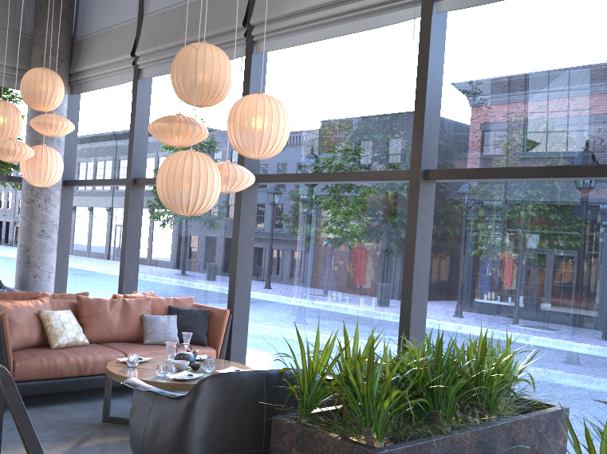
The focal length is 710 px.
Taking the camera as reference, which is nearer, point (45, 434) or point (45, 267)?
point (45, 434)

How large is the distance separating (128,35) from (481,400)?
20.9 feet

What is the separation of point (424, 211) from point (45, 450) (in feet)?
10.2

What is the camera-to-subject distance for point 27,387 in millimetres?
5319

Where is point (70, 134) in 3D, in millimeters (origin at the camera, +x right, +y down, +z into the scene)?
(-3180, -1268, 9596)

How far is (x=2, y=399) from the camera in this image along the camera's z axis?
9.05ft

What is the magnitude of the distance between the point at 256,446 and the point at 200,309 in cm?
318

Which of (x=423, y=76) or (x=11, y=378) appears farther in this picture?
(x=423, y=76)

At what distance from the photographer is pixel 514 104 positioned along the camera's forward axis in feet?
77.9

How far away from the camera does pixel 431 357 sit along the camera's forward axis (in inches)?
163

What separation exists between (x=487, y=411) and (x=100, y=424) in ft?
9.24

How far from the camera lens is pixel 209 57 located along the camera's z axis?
5135 millimetres

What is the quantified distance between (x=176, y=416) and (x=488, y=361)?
6.14ft

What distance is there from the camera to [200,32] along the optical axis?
7.31 m

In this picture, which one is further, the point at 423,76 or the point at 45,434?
the point at 423,76

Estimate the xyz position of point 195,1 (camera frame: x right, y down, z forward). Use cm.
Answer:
(-114, -240, 751)

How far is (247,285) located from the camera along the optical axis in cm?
683

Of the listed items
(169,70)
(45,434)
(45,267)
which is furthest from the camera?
(45,267)

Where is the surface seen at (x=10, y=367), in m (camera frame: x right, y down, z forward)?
(-2.19, 1.05, 5.23)

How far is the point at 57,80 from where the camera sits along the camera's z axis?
7705mm

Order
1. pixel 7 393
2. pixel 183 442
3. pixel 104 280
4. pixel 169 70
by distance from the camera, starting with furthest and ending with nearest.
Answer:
pixel 104 280, pixel 169 70, pixel 183 442, pixel 7 393

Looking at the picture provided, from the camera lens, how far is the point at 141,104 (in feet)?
27.2

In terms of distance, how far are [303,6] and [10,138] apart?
3498mm
